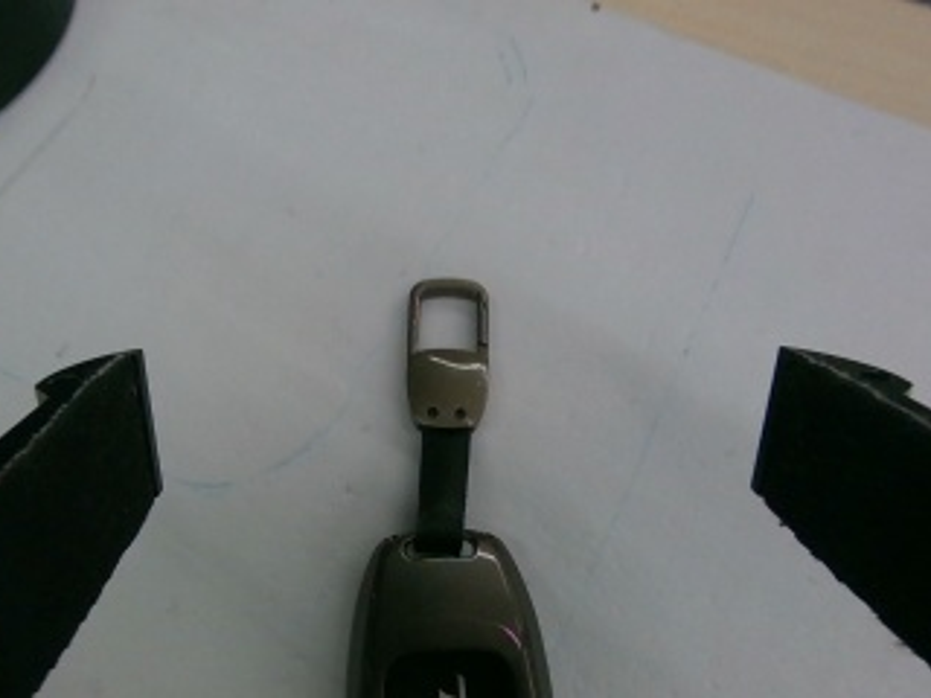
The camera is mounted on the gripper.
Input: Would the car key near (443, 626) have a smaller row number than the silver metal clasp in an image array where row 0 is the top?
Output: no
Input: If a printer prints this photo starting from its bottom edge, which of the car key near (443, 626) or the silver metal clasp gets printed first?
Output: the car key
